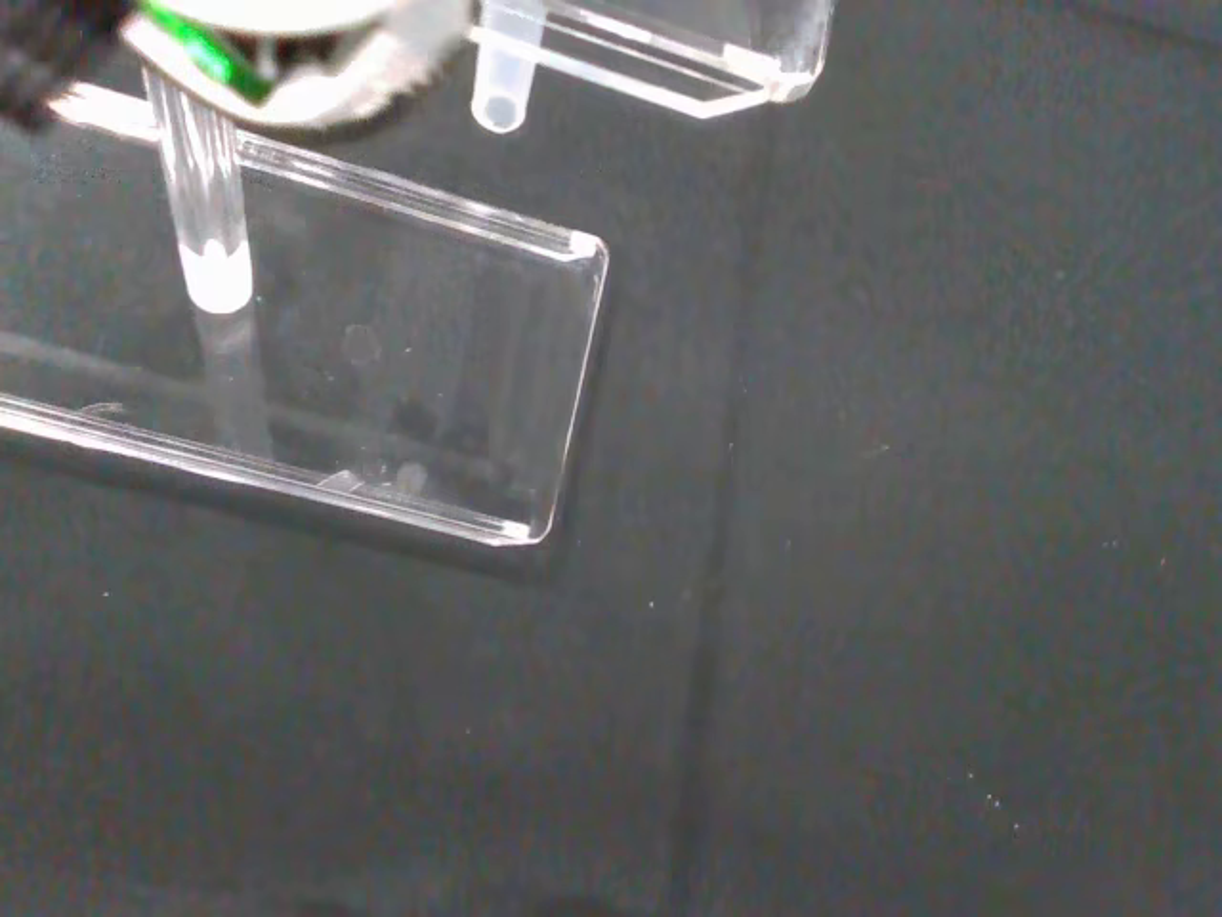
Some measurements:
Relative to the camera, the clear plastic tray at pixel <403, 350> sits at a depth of 0.32 metres.
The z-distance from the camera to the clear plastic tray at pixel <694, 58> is 0.15 metres.
